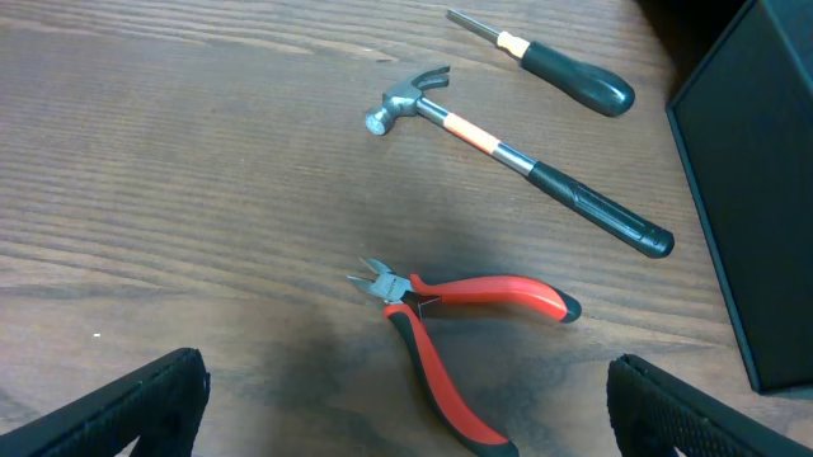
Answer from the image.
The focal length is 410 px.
If the screwdriver at pixel x=597, y=88 were moved halfway toward the red pliers at pixel x=404, y=292, would it then be right of the red pliers at pixel x=404, y=292 in the camera's view?
=> yes
Were the photo printed and hung upside down on a wall, which of the red pliers at pixel x=404, y=292 or the screwdriver at pixel x=597, y=88 would be seen nearer the ceiling?
=> the red pliers
If you scanned the image starting at its left edge, which would you reach last, the red pliers at pixel x=404, y=292 or the screwdriver at pixel x=597, y=88?
=> the screwdriver
If the image is revealed gradually from the bottom up, which of the screwdriver at pixel x=597, y=88 or the red pliers at pixel x=404, y=292 appears first?
=> the red pliers
